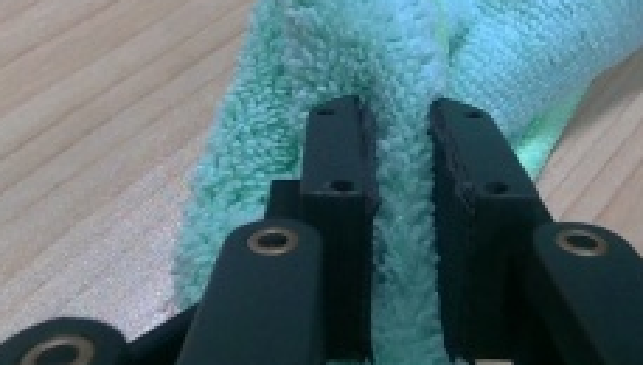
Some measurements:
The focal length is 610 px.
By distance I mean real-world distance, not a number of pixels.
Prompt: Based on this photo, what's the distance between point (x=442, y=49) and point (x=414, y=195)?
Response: Approximately 32 mm.

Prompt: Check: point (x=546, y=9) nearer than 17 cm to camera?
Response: Yes.

